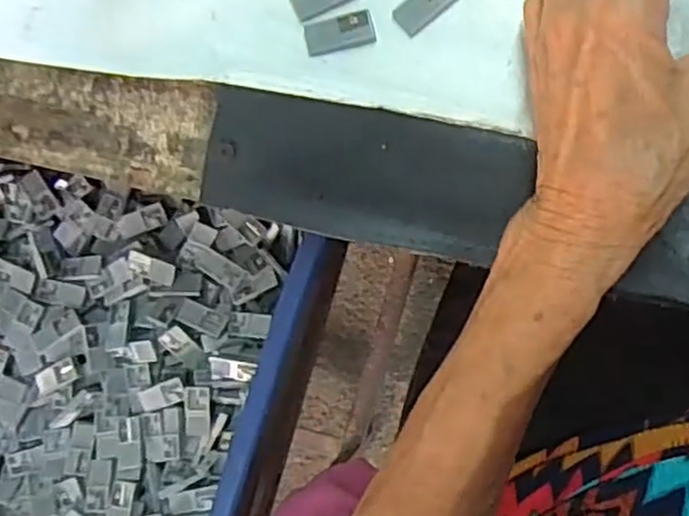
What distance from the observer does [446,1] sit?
27.9cm

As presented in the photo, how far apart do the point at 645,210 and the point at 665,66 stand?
1.78 inches

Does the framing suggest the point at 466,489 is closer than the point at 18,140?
Yes

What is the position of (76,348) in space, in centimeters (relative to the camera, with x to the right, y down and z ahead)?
(-14.6, 5.0, 44.9)

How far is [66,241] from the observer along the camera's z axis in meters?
0.46

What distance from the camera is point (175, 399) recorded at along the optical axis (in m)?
0.43

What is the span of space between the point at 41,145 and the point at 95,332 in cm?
15.4

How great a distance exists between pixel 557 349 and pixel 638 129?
7.5 centimetres

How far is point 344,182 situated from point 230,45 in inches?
2.93

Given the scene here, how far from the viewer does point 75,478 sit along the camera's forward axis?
0.46m

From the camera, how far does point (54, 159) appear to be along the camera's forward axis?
32.0 cm

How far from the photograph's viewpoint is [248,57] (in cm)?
29.1

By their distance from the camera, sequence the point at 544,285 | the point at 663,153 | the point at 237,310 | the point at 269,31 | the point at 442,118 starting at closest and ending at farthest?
the point at 663,153 < the point at 544,285 < the point at 442,118 < the point at 269,31 < the point at 237,310

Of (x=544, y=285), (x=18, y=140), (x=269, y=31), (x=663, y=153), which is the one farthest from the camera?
(x=18, y=140)

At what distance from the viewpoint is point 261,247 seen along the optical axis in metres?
0.43

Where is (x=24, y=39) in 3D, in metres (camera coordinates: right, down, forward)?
(-0.129, -0.093, 0.323)

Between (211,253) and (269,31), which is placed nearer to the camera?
(269,31)

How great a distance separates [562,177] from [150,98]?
18.1 cm

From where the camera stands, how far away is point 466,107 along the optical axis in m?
0.27

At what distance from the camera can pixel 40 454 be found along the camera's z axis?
461 millimetres

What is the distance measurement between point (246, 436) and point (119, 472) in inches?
3.26

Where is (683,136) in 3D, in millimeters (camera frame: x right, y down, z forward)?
(104, -37, 197)
